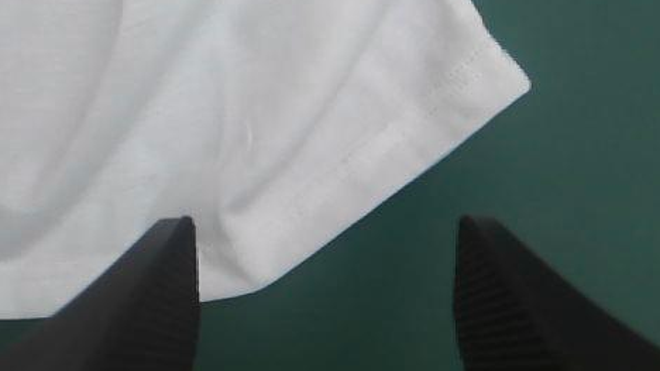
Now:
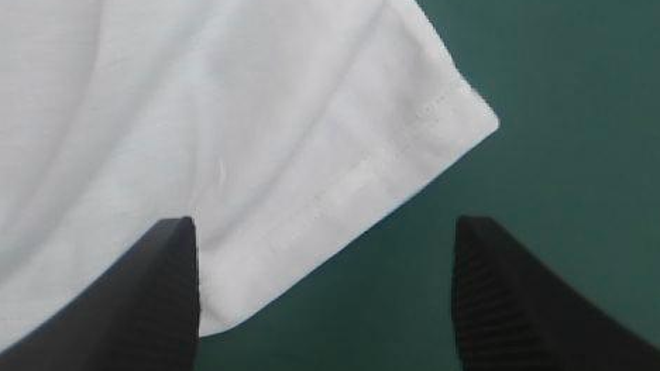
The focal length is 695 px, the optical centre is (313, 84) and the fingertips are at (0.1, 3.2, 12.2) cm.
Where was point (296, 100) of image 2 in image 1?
[323, 63]
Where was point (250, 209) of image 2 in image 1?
[277, 172]
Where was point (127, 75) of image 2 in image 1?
[152, 37]
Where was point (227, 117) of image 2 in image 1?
[253, 80]
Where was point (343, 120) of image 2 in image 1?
[370, 82]
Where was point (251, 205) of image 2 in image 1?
[279, 167]
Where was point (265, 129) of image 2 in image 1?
[292, 91]
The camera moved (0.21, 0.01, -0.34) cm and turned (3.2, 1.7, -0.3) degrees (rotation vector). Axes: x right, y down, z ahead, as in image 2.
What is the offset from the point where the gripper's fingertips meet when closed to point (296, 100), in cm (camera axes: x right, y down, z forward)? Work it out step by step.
In image 1: (323, 63)
Lens distortion: small
Corrected for the turn = (323, 63) rotated by (-3.2, -1.7, 0.3) degrees = (302, 102)
Shift in x = 302 - 296 = 6 px, too small to triangulate
Depth by eye: about 24.6 cm
Right of the camera = (x - centre x) * depth / focal length = (296 - 313) * 24.6 / 695 = -0.6 cm
Down from the camera = (y - centre y) * depth / focal length = (100 - 84) * 24.6 / 695 = 0.6 cm
Offset = (right, down, depth) - fingertips = (-0.6, 0.6, 24.6) - (0.1, 3.2, 12.2) = (-0.7, -2.6, 12.4) cm
Between the fingers? no
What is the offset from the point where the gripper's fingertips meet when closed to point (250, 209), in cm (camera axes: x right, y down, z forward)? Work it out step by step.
In image 1: (277, 172)
Lens distortion: small
Corrected for the turn = (277, 172) rotated by (-3.2, -1.7, 0.3) degrees = (255, 212)
Shift in x = 255 - 250 = 5 px, too small to triangulate
Depth by eye: about 25.4 cm
Right of the camera = (x - centre x) * depth / focal length = (250 - 313) * 25.4 / 695 = -2.3 cm
Down from the camera = (y - centre y) * depth / focal length = (209 - 84) * 25.4 / 695 = 4.6 cm
Offset = (right, down, depth) - fingertips = (-2.3, 4.6, 25.4) - (0.1, 3.2, 12.2) = (-2.4, 1.4, 13.2) cm
Between the fingers? no
